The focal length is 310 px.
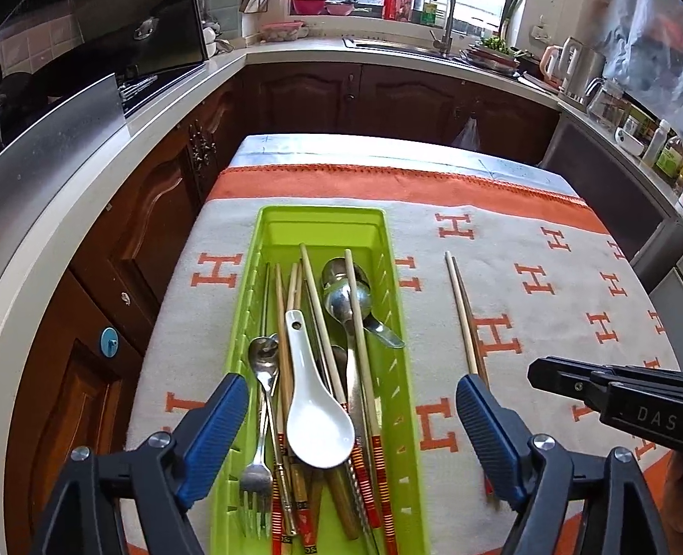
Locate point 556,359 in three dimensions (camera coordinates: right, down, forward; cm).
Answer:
(12.8, 4.7, 14.6)

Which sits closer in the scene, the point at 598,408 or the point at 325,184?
the point at 598,408

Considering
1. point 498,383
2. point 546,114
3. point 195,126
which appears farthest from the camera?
point 546,114

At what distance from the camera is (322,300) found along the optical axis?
0.261m

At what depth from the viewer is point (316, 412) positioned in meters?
0.187

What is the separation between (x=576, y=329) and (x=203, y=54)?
3.277ft

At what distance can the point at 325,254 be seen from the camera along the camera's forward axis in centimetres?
30.3

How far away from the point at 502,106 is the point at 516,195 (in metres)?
0.665

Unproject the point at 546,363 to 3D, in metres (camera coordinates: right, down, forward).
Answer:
(0.119, 0.048, 0.145)

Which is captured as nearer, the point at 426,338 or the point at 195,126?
the point at 426,338

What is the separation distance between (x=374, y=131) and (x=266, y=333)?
0.883 m

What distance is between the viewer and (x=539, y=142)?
91.1cm

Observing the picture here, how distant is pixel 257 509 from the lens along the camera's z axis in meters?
0.145

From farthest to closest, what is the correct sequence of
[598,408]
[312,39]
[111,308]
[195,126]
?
1. [312,39]
2. [195,126]
3. [111,308]
4. [598,408]

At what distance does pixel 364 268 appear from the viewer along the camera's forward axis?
11.63 inches

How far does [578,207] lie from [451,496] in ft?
1.785

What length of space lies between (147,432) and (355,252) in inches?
9.87

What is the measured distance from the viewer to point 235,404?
0.321 feet

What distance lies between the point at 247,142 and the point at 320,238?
0.299m

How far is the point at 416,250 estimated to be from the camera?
0.319m

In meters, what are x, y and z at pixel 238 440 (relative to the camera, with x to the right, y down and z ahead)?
(-0.068, 0.104, 0.171)

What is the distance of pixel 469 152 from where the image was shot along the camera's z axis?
0.518m

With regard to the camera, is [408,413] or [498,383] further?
[498,383]
